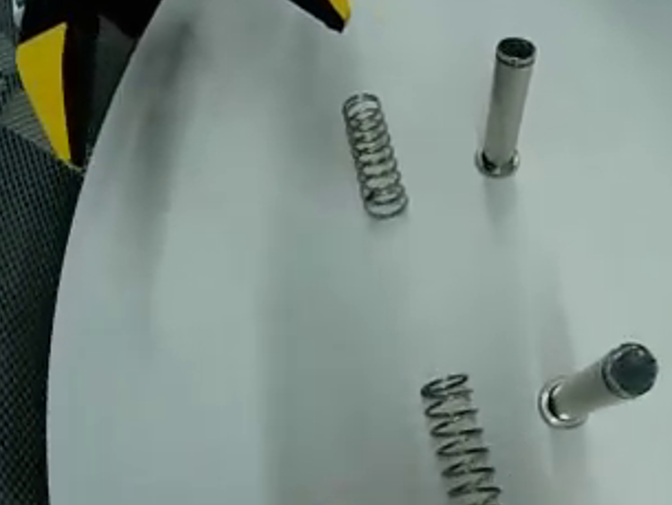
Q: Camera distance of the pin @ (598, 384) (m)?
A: 0.081
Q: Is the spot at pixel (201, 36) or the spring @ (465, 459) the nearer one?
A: spring @ (465, 459)
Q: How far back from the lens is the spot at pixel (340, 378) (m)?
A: 0.144
